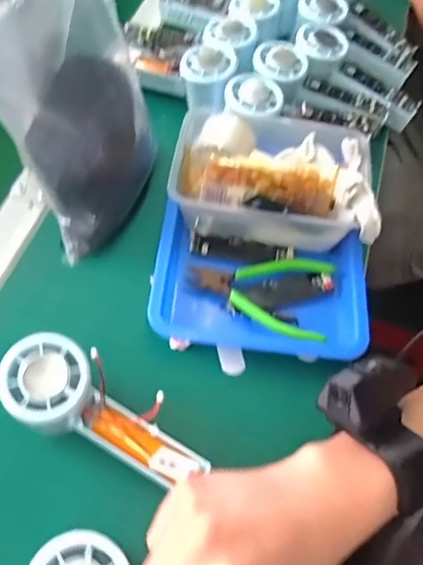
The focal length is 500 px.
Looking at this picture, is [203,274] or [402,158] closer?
[203,274]

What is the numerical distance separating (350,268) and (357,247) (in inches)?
0.73

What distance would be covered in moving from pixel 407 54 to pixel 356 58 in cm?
6.7

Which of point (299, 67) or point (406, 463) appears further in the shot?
point (299, 67)

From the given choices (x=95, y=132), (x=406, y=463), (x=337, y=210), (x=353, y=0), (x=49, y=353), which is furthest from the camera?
(x=353, y=0)

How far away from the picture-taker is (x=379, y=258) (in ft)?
2.461

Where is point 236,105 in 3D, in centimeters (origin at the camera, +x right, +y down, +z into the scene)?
(2.3, -16.8, 47.2)

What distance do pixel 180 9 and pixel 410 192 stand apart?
390 millimetres

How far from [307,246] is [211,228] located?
0.086m

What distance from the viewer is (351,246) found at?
0.436 metres

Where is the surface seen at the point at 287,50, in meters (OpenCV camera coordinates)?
(0.080, -0.244, 0.523)

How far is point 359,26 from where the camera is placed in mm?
578

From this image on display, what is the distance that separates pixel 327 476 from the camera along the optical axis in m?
0.304

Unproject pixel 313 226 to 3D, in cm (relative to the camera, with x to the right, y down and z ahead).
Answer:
(8.3, -4.6, 41.2)

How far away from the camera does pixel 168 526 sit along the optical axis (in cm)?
28.0

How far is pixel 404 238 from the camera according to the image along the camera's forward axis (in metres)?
0.728

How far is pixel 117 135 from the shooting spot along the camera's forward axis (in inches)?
15.63

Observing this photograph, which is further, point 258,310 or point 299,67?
point 299,67

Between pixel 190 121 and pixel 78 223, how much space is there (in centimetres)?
13.7

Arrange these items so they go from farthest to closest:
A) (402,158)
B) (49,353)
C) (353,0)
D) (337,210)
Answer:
(402,158) → (353,0) → (337,210) → (49,353)

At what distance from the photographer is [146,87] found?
546 mm

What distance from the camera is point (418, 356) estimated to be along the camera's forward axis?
1159 mm

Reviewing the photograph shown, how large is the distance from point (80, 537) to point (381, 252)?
58.7 centimetres
